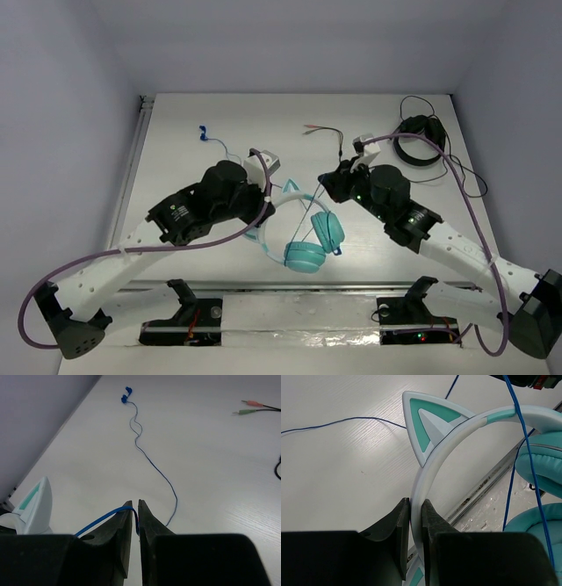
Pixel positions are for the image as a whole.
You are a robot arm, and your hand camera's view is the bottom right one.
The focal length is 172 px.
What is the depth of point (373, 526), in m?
0.09
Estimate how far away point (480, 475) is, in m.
0.41
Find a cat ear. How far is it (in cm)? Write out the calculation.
Location: (428, 423)
Endpoints: (402, 395), (444, 437)
Size in pixels = sqrt((444 - 402)^2 + (437 - 395)^2) = 59 px
True size: about 4.0 cm
Depth = focal length * true size / size in pixels = 172 * 4.0 / 59 = 11.7 cm
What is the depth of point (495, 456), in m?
0.42
